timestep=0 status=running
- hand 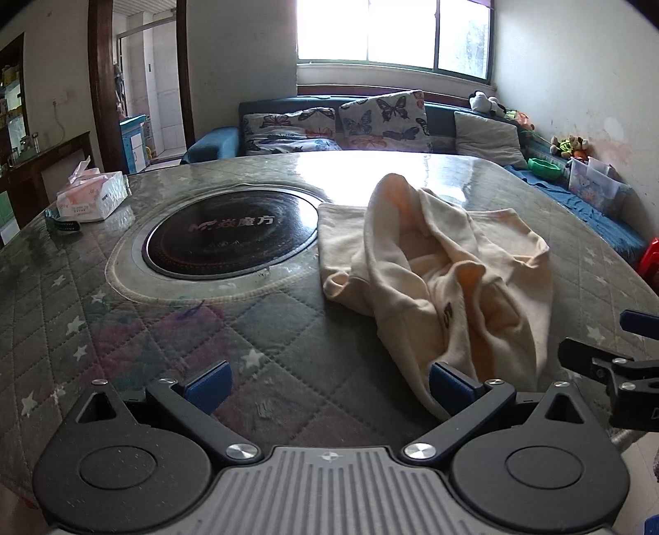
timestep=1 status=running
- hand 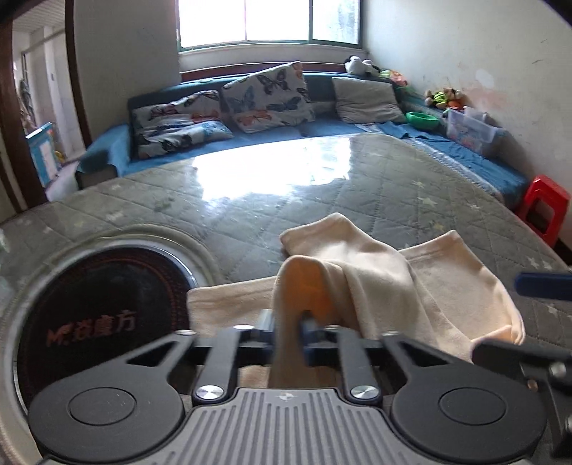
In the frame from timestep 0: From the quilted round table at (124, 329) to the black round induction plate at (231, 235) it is 17.5 cm.
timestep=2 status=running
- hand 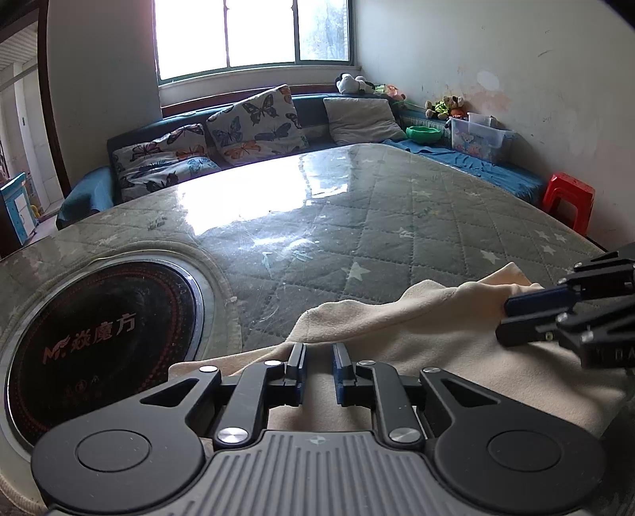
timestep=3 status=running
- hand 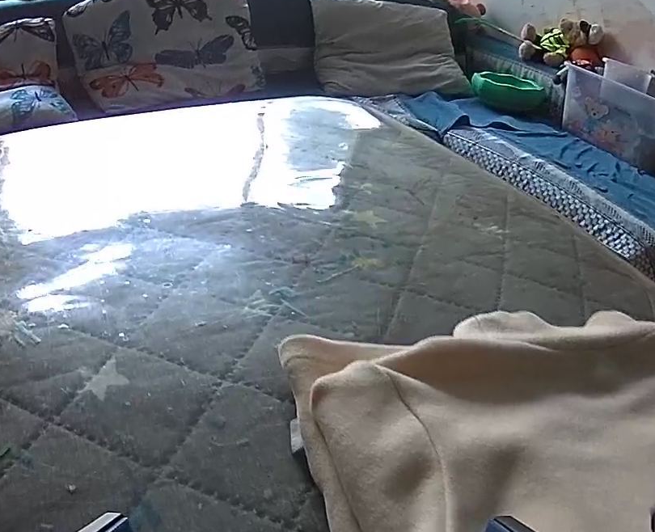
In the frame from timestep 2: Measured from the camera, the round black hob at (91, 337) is 19.7 cm away.
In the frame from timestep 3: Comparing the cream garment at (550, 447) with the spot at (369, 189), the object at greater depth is the spot at (369, 189).
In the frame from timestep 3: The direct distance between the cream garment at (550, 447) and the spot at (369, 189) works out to 27.3 cm.
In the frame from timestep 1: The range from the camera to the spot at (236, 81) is 151.7 cm.
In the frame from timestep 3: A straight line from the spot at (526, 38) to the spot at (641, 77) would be 61.3 cm long.
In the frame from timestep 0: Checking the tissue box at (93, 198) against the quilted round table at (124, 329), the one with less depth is the quilted round table.
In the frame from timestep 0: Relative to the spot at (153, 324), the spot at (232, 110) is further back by 159.2 cm.
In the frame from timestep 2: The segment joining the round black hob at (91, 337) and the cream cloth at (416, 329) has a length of 26.2 cm.
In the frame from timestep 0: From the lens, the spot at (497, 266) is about 25.9 cm away.
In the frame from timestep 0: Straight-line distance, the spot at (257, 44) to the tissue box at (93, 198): 191.3 cm.
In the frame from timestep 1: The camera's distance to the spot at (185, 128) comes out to 141.6 cm.
